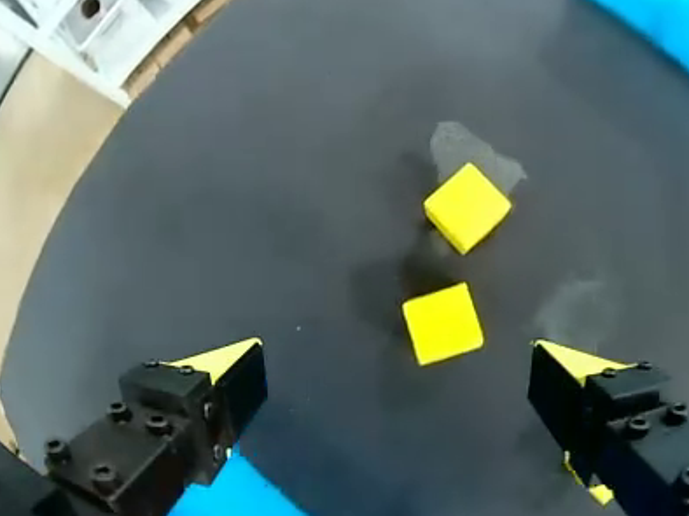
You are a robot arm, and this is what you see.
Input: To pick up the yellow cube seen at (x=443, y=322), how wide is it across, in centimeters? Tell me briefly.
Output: roughly 3.2cm
